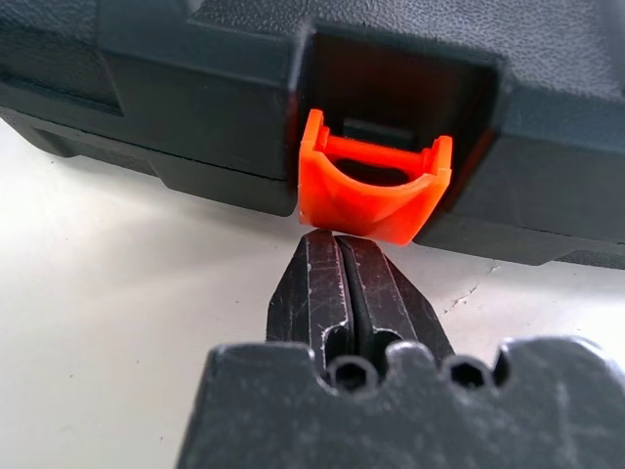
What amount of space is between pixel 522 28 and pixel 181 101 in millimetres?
60

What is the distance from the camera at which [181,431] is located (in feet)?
0.31

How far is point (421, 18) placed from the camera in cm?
6.3

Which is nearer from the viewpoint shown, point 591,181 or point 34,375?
point 591,181

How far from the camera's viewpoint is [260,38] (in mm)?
61

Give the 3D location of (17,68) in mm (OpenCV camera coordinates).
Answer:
(-59, -33, 77)

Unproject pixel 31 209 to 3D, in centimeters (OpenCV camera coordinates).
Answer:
(-8.5, -0.6, 11.6)

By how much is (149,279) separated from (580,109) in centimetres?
10.6

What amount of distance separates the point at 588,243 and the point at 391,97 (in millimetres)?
60

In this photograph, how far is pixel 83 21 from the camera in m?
0.07

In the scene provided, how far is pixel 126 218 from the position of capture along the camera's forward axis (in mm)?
117

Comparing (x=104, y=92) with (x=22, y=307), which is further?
(x=22, y=307)

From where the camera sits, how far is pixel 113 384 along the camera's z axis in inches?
3.86

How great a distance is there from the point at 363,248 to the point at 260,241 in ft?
0.13

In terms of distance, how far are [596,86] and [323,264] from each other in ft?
0.18

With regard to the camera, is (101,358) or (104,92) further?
(101,358)

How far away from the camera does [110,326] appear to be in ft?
0.34

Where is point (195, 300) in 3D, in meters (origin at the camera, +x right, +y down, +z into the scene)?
(-0.032, 0.019, 0.107)

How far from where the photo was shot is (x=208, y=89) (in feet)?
0.22

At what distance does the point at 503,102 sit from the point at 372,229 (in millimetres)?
35

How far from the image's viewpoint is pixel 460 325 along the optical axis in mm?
108
